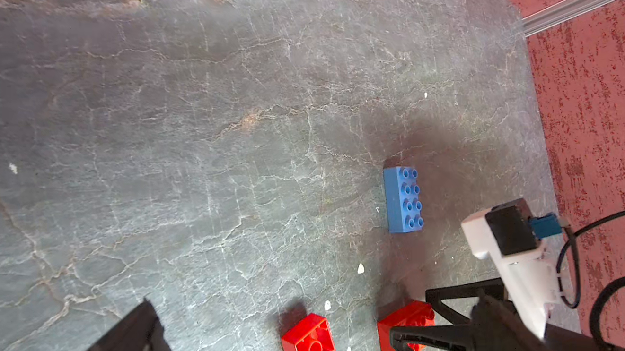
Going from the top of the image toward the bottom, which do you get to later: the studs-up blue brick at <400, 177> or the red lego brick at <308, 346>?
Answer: the red lego brick
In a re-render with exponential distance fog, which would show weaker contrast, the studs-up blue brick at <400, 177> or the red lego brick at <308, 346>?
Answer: the studs-up blue brick
